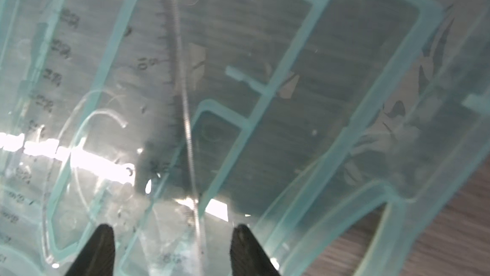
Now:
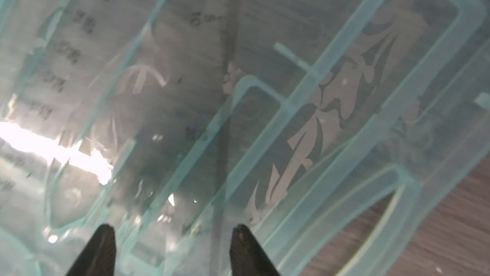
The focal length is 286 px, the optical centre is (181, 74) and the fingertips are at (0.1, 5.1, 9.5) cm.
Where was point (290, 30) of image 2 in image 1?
[238, 53]
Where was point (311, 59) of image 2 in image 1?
[264, 79]
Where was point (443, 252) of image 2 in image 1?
out of view
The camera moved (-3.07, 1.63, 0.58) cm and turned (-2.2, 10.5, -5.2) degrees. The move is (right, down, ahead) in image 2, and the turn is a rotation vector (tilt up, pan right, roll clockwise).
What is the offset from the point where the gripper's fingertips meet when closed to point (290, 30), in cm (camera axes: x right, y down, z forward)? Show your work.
Match in image 1: (238, 53)
Lens distortion: small
With the camera's turn undone = (238, 53) rotated by (2.2, -10.5, 5.2) degrees = (187, 45)
Parallax in x = 187 − 290 = -103 px
Pixels from centre = 187 − 181 = 6 px
Depth = (focal length × move right − pixels from centre × move ahead) / parallax = (286 × (-3.07) − 6 × 0.58) / (-103) = (-878.02 − 3.48) / (-103) = -881.5 / (-103) = 8.6 cm
Right of the camera = (x − centre x) × depth / focal length = (290 − 181) × 8.6 / 286 = 3.3 cm
Down from the camera = (y − centre y) × depth / focal length = (30 − 74) × 8.6 / 286 = -1.3 cm
Offset = (right, down, depth) − fingertips = (3.3, -1.3, 8.6) − (0.1, 5.1, 9.5) = (3.2, -6.4, -0.9) cm
Between the fingers? no
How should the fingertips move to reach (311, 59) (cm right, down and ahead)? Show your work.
Match in image 1: (264, 79)
Lens distortion: small
With the camera's turn undone = (264, 79) rotated by (2.2, -10.5, 5.2) degrees = (209, 73)
Parallax in x = 209 − 311 = -102 px
Pixels from centre = 209 − 181 = 28 px
Depth = (focal length × move right − pixels from centre × move ahead) / parallax = (286 × (-3.07) − 28 × 0.58) / (-102) = (-878.02 − 16.24) / (-102) = -894.26 / (-102) = 8.8 cm
Right of the camera = (x − centre x) × depth / focal length = (311 − 181) × 8.8 / 286 = 4.0 cm
Down from the camera = (y − centre y) × depth / focal length = (59 − 74) × 8.8 / 286 = -0.5 cm
Offset = (right, down, depth) − fingertips = (4.0, -0.5, 8.8) − (0.1, 5.1, 9.5) = (3.9, -5.6, -0.7) cm
Between the fingers? no
